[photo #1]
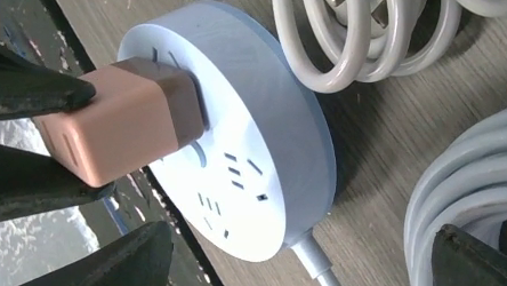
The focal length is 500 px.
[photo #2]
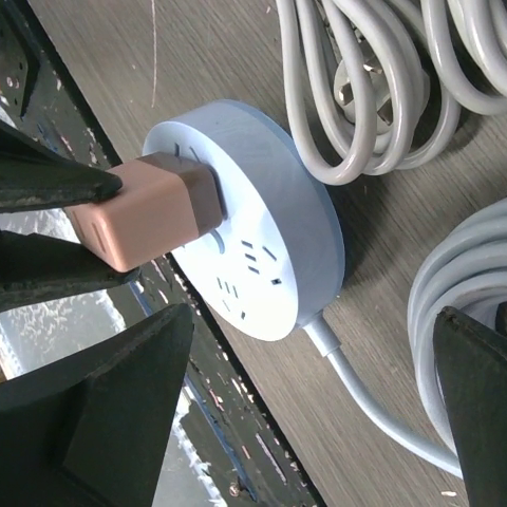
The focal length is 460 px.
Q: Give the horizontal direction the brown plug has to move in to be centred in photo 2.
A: right
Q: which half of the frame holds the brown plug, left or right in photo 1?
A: left
